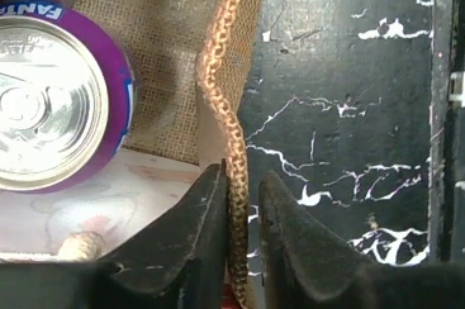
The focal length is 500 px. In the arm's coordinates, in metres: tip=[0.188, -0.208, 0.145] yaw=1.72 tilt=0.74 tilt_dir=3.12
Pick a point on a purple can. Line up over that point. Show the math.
Purple can: at (28, 101)
Going straight down, the gripper lands at: (210, 121)
Offset right in the picture: about -0.064 m
Offset up in the picture: about 0.024 m
Picture right, in the arm's axes = (cos(yaw), sin(yaw)) = (cos(1.72), sin(1.72)) = (-0.149, 0.989)
Picture up, in the arm's axes = (-sin(yaw), cos(yaw)) = (-0.989, -0.149)
Move = offset right * picture right + offset up * picture up = -0.064 * (-0.149, 0.989) + 0.024 * (-0.989, -0.149) = (-0.014, -0.067) m
New position = tip + move = (0.188, -0.208) + (-0.014, -0.067) = (0.174, -0.275) m
Length of the move = sqrt((-0.014)^2 + (-0.067)^2) = 0.068 m
Lined up before moving (within 0.02 m)? 0.068 >= 0.02, so no
